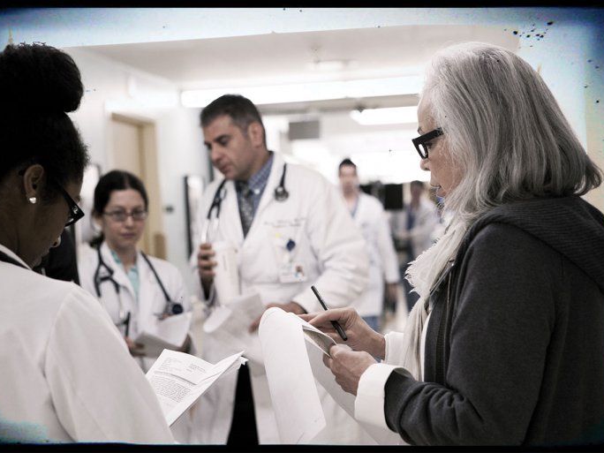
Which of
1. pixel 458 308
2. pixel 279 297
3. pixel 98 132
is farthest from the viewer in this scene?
pixel 279 297

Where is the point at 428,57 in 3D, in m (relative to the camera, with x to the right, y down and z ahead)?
(0.22, -0.30, 1.07)

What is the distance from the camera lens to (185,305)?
2225 mm

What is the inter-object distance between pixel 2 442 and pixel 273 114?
1772 millimetres

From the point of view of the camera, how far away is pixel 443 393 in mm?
887

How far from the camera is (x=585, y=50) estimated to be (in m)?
1.02

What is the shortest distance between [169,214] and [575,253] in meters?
4.15

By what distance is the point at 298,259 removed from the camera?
2102 millimetres

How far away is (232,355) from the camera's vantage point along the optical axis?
1.21 m

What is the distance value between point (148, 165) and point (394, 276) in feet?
6.85

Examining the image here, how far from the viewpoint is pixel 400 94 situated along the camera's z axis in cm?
117

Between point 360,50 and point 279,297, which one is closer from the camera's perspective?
point 360,50

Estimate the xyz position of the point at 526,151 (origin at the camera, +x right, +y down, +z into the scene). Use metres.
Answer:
(0.34, -0.11, 0.93)

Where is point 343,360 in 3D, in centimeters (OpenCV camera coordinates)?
(7, 23, 105)

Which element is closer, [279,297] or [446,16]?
[446,16]

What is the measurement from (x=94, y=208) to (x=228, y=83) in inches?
53.8

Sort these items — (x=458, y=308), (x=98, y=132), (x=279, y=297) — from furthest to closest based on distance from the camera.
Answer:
(x=279, y=297), (x=98, y=132), (x=458, y=308)

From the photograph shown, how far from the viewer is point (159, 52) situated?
1.20 meters

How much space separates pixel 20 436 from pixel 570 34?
42.5 inches

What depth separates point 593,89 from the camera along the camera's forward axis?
1014 mm

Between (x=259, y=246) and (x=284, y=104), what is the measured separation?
53 cm

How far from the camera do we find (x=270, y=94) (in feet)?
4.31

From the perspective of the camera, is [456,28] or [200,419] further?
[200,419]
